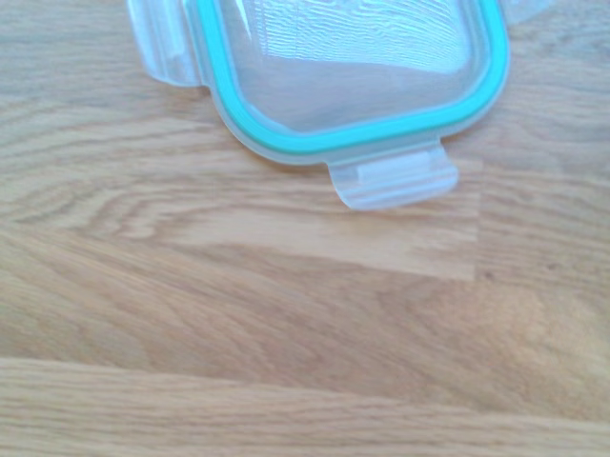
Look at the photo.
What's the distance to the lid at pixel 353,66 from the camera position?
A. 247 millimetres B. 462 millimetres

A.

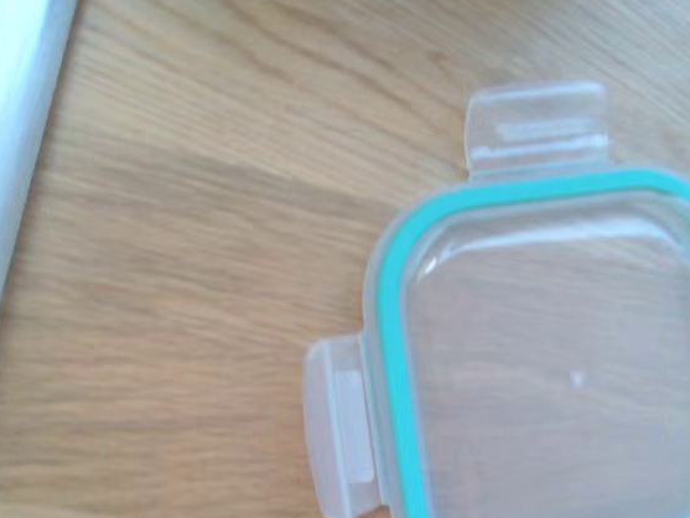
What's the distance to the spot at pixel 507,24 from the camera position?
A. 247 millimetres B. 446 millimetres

A.

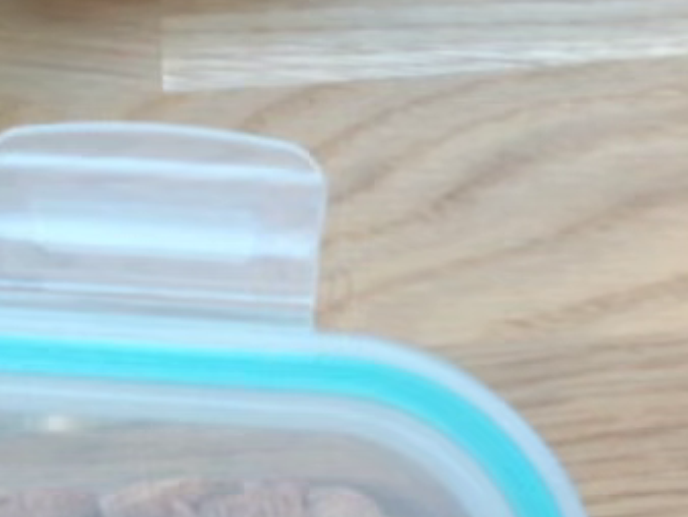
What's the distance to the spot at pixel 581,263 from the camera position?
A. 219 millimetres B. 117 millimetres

A.

